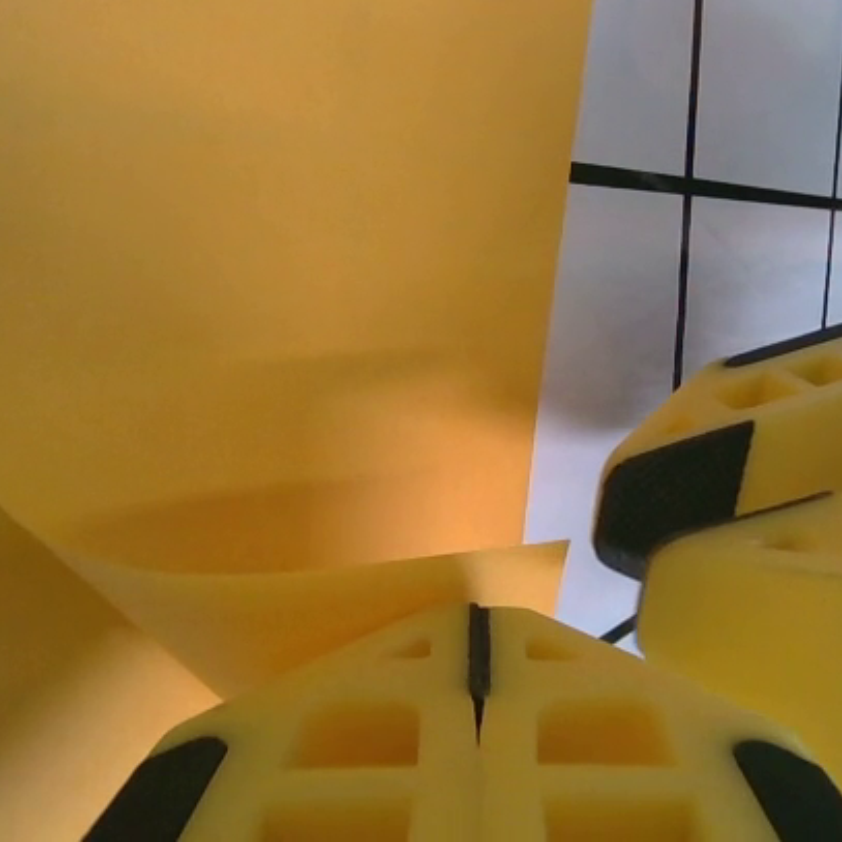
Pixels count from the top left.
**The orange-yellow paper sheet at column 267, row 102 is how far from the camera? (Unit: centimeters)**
10.2 centimetres

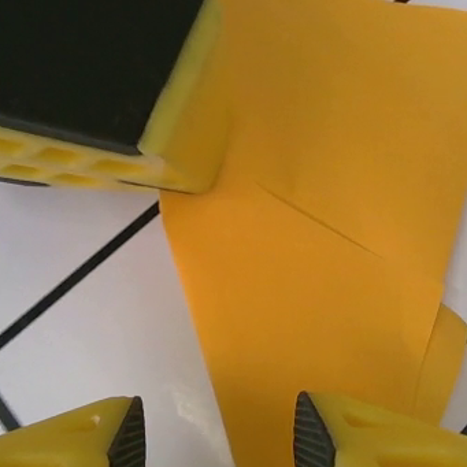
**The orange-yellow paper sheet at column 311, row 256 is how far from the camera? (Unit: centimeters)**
14.8 centimetres

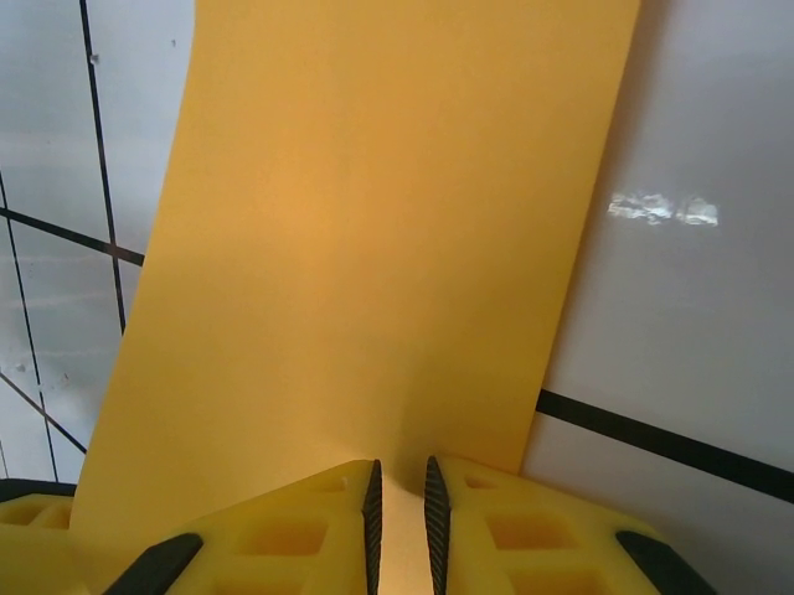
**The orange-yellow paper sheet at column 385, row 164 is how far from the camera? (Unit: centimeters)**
8.5 centimetres

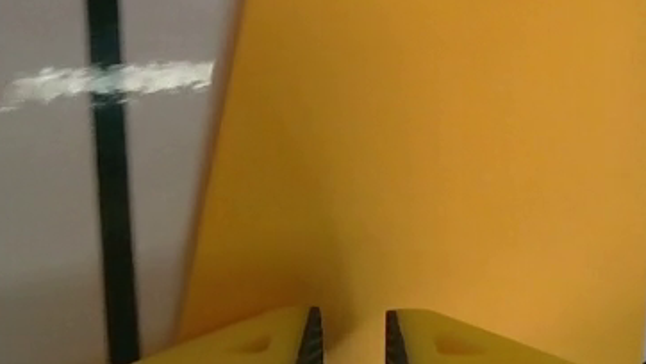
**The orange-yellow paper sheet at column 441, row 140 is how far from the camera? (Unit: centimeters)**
10.8 centimetres

